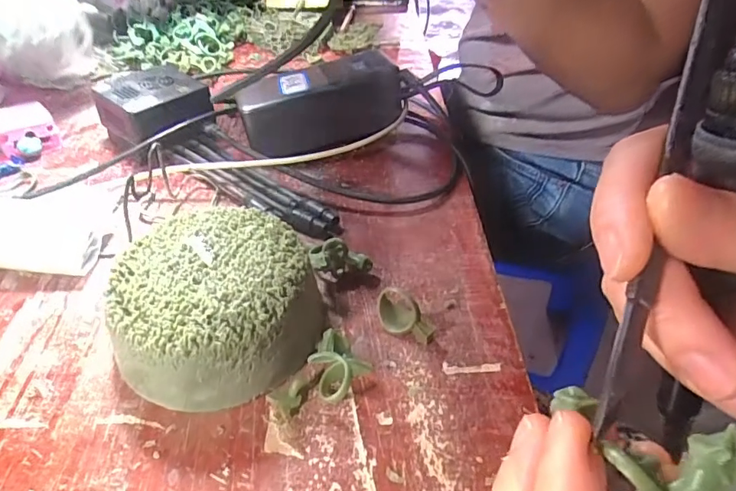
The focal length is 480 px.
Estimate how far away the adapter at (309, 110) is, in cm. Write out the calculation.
Opposite edges: (244, 127), (401, 85)
Real size ≈ 13.4 cm
Size in the image = sqrt((401 - 244)^2 + (127 - 85)^2) = 163 px
Depth = focal length * real size / size in the image = 480 * 13.4 / 163 = 39.5 cm
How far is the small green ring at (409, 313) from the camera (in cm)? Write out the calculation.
Opposite edges: (387, 287), (426, 344)
Real size ≈ 3.6 cm
Size in the image = sqrt((426 - 387)^2 + (344 - 287)^2) = 69 px
Depth = focal length * real size / size in the image = 480 * 3.6 / 69 = 25.0 cm
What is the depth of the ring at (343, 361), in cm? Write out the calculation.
Opposite edges: (326, 329), (362, 375)
Real size ≈ 2.8 cm
Size in the image = sqrt((362 - 326)^2 + (375 - 329)^2) = 58 px
Depth = focal length * real size / size in the image = 480 * 2.8 / 58 = 23.2 cm
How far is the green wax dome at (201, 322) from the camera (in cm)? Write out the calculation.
Opposite edges: (104, 311), (326, 311)
Real size ≈ 11.6 cm
Size in the image = 326 - 104 = 222 px
Depth = focal length * real size / size in the image = 480 * 11.6 / 222 = 25.1 cm
